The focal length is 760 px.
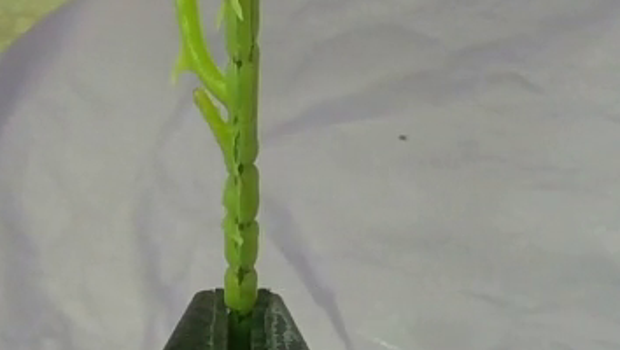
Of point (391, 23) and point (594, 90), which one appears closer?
point (594, 90)

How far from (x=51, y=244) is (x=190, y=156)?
0.09 meters

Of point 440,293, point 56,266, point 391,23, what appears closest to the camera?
point 440,293

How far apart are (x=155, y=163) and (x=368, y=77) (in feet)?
0.37

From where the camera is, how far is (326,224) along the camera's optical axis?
0.34 meters

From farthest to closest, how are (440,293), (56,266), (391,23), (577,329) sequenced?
(56,266), (391,23), (440,293), (577,329)

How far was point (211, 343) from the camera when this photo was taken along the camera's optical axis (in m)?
0.11

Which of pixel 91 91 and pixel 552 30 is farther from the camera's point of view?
pixel 91 91

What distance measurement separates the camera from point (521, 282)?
30.6 centimetres

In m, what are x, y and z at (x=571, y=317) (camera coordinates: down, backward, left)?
(0.055, -0.297, -0.100)

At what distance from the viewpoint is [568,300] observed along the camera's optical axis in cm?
29.8

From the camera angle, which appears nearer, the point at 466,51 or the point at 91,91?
the point at 466,51

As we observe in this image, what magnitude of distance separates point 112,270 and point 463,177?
6.91 inches

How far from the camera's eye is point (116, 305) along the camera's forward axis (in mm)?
368

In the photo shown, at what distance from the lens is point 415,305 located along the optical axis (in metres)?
0.32

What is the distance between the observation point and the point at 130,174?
0.38 m

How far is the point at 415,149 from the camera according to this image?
32.9 centimetres

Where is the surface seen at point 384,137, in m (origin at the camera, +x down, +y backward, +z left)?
(-0.016, -0.335, -0.031)

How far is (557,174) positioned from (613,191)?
0.02 metres

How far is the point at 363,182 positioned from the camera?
1.099 feet

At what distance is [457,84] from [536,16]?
4.1 centimetres

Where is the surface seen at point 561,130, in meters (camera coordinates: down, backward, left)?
(-0.017, -0.309, -0.098)

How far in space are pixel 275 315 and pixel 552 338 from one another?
0.672ft
